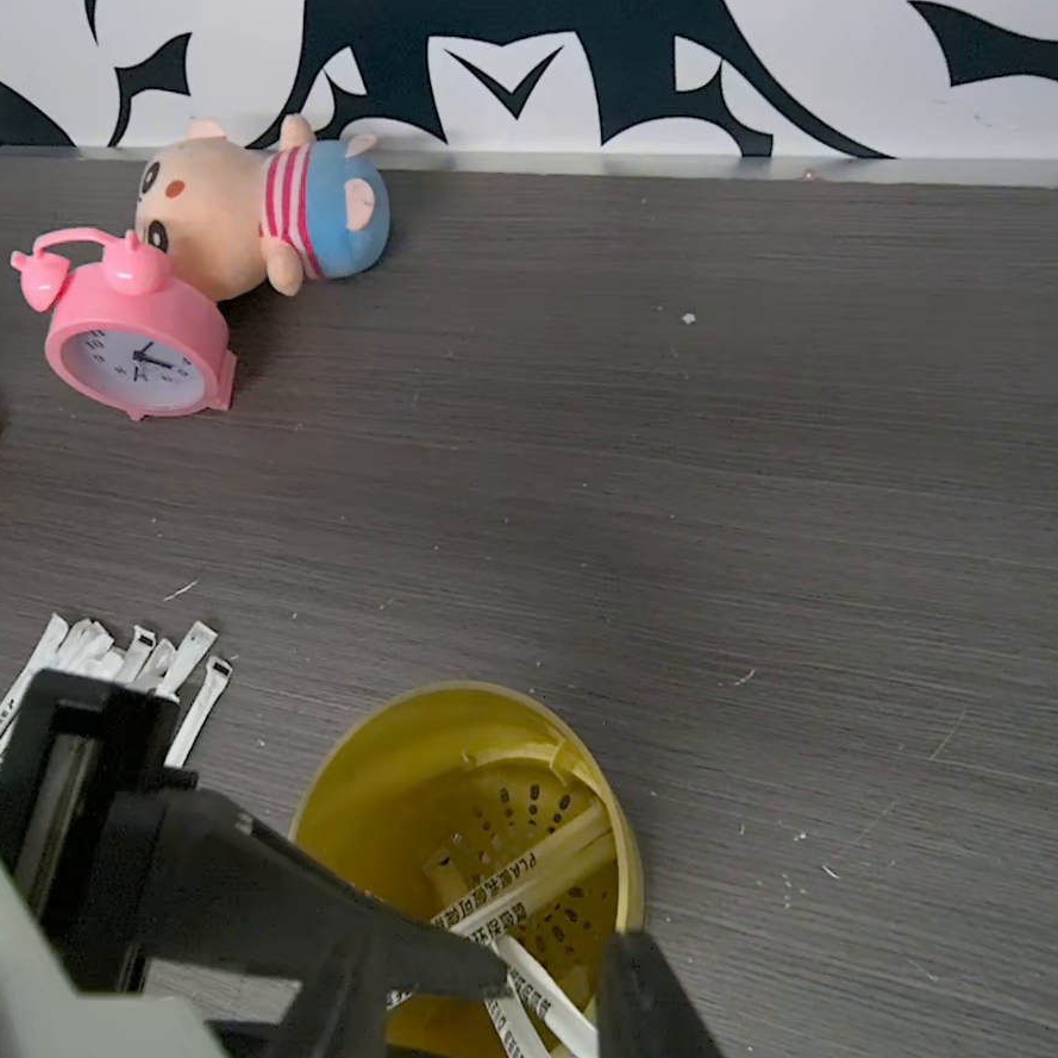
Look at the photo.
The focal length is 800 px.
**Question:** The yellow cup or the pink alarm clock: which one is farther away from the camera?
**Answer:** pink alarm clock

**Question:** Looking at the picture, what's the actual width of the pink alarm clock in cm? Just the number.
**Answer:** 10.1

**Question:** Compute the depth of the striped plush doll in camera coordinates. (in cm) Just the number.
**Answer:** 51.0

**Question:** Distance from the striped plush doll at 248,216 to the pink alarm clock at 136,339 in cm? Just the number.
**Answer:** 10.1

